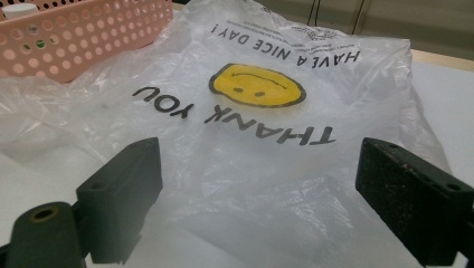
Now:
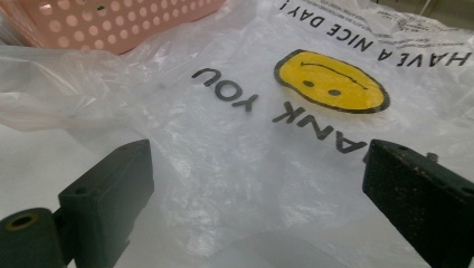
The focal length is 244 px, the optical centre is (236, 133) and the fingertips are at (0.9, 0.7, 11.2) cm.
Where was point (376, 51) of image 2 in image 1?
[294, 58]
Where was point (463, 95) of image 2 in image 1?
[358, 83]
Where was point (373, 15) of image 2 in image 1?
[288, 29]
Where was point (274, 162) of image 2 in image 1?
[202, 154]
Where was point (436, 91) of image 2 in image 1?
[341, 83]
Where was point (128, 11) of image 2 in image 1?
[68, 44]
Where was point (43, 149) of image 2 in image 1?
out of view
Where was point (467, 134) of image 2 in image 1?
[364, 112]
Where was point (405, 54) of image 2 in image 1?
[316, 57]
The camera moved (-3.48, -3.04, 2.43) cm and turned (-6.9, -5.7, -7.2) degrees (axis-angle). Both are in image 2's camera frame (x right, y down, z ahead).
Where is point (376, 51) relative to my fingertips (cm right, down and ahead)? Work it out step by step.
Match in image 1: (294, 58)
Lens distortion: small
Without the rotation = (294, 58) rotated by (6.9, 5.7, 7.2) degrees = (335, 32)
Shift in x = 335 − 376 = -41 px
Pixels from centre = 335 − 236 = 99 px
Depth = (focal length × move right − pixels from centre × move ahead) ÷ shift = (244 × (-3.48) − 99 × 2.43) ÷ (-41) = (-849.12 − 240.57) ÷ (-41) = -1089.69 ÷ (-41) = 26.6 cm
Right of the camera ≈ 15.4 cm
Down from the camera ≈ -9.0 cm
From the fingertips = (right, down, depth) − fingertips = (15.4, -9.0, 26.6) − (0.9, 0.7, 11.2) = (14.5, -9.7, 15.4) cm
Would the fingertips close on that exact spot? no
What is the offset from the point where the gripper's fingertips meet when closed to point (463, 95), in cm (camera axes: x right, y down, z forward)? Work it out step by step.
Match in image 1: (358, 83)
Lens distortion: small
Without the rotation = (358, 83) rotated by (6.9, 5.7, 7.2) degrees = (402, 66)
Shift in x = 402 − 463 = -61 px
Pixels from centre = 402 − 236 = 166 px
Depth = (focal length × move right − pixels from centre × move ahead) ÷ shift = (244 × (-3.48) − 166 × 2.43) ÷ (-61) = (-849.12 − 403.38) ÷ (-61) = -1252.5 ÷ (-61) = 20.5 cm
Right of the camera ≈ 19.3 cm
Down from the camera ≈ -3.3 cm
From the fingertips = (right, down, depth) − fingertips = (19.3, -3.3, 20.5) − (0.9, 0.7, 11.2) = (18.4, -4.0, 9.3) cm
Would the fingertips close on that exact spot? no
